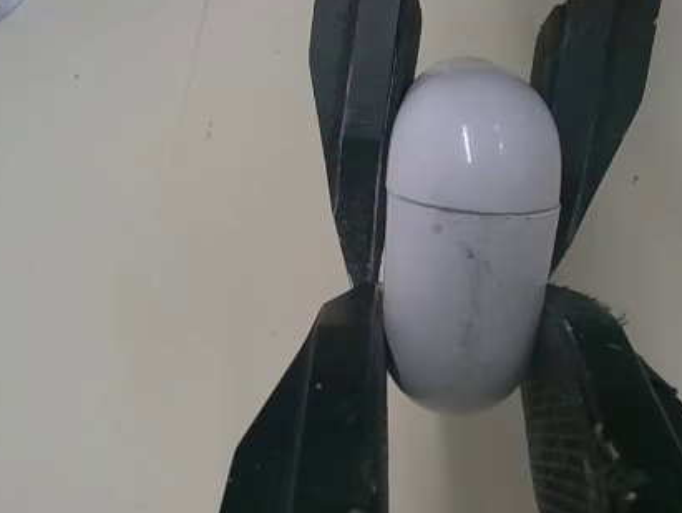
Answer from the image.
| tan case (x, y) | Not visible. |
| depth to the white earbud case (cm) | 7.4 |
